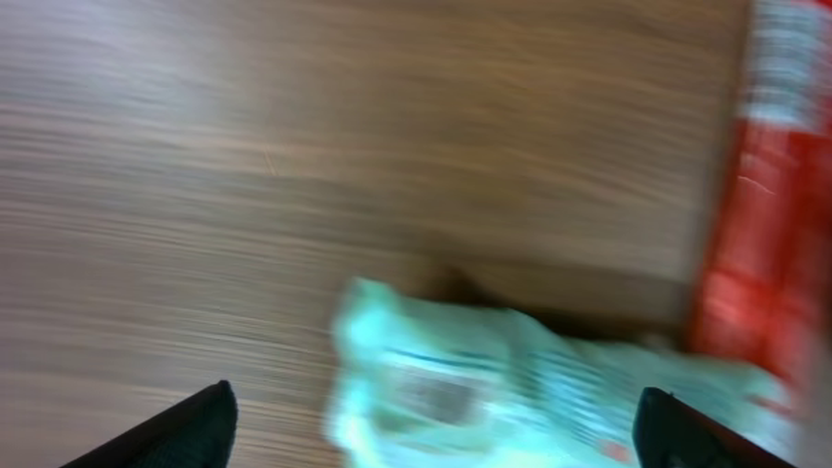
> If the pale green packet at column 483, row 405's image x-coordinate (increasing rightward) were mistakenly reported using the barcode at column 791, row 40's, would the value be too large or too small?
Too large
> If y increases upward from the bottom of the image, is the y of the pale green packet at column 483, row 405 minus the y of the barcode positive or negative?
Negative
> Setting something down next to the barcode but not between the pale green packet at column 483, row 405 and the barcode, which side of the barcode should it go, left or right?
Right
